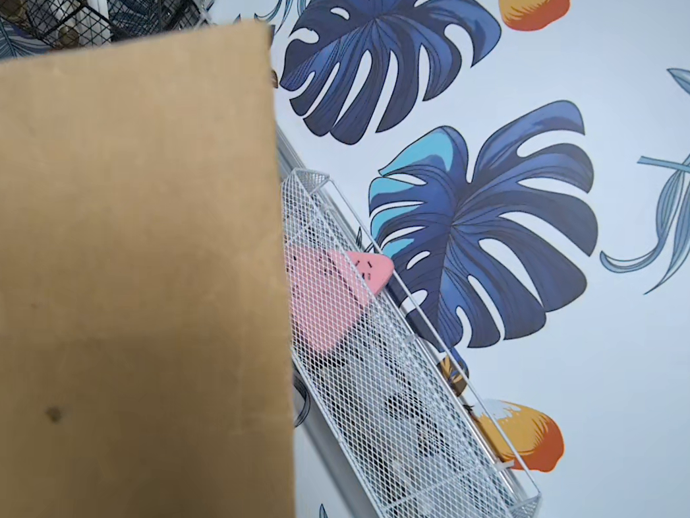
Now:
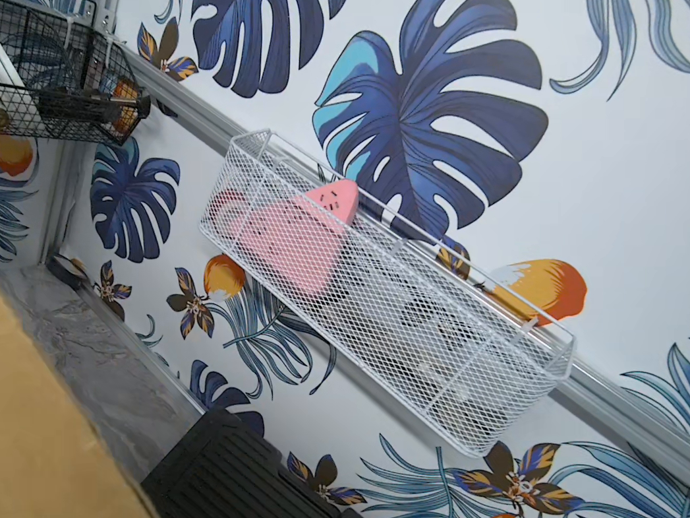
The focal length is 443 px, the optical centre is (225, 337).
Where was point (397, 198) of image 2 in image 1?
[422, 293]
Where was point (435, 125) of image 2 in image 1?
[482, 243]
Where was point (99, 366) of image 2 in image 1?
hidden
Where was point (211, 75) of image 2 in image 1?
[289, 97]
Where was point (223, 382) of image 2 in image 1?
hidden
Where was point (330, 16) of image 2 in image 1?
[424, 97]
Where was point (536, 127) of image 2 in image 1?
[573, 287]
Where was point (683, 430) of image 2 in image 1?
out of view
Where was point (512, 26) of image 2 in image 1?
[586, 187]
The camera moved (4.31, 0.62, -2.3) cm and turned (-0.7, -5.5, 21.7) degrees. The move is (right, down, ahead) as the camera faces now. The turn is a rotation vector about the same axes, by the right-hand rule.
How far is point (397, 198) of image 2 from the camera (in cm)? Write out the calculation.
Same point in image 1: (422, 293)
Lens distortion: small, but non-square pixels can throw off triangulation
Estimated depth ≈ 52.9 cm
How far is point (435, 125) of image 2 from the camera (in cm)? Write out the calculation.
Same point in image 1: (482, 243)
Lens distortion: small, but non-square pixels can throw off triangulation
Estimated depth ≈ 48.6 cm
